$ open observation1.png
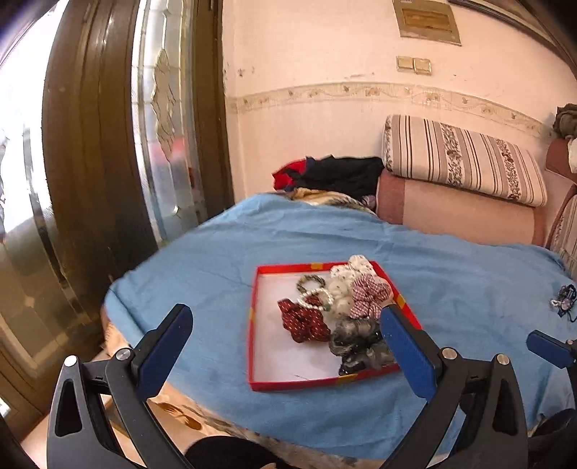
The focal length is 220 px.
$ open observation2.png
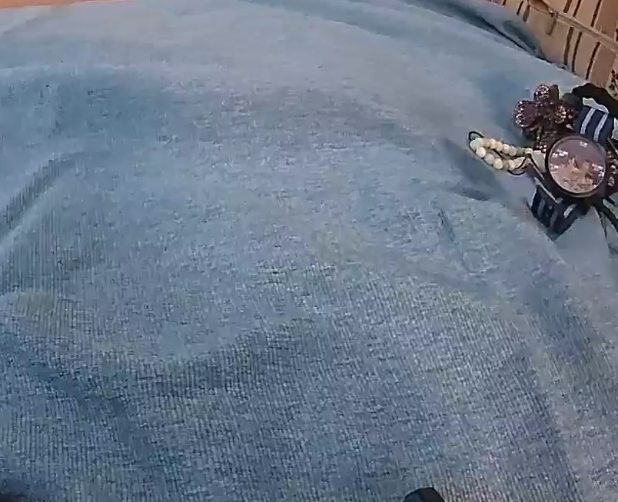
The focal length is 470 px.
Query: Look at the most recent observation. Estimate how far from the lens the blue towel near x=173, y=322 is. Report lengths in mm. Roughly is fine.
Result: 125
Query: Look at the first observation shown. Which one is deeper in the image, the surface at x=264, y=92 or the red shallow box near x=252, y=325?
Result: surface at x=264, y=92
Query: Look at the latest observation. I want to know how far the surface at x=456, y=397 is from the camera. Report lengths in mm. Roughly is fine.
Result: 125
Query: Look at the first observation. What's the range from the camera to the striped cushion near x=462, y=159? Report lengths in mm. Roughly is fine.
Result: 563
